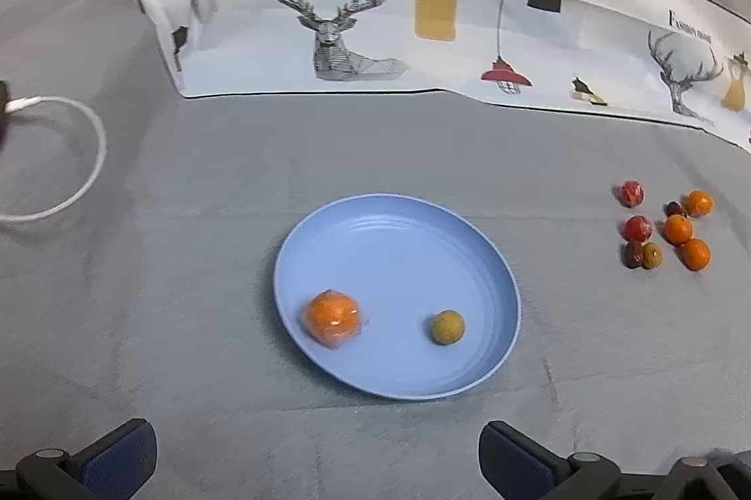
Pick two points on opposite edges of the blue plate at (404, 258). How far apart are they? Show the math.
Actual span ≈ 20.0 cm
Edge pixels: (278, 257), (516, 336)
Apparent span = √((516 - 278)² + (336 - 257)²) = 251 px
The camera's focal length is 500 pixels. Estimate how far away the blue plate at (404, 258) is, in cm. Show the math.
Depth = focal length × actual span / apparent span = 500 × 20.0 / 251 = 39.8 cm
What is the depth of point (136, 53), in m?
0.421
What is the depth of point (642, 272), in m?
0.451
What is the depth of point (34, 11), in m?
0.352
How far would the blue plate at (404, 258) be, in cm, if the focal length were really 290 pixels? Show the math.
Depth = focal length × actual span / apparent span = 290 × 20.0 / 251 = 23.1 cm
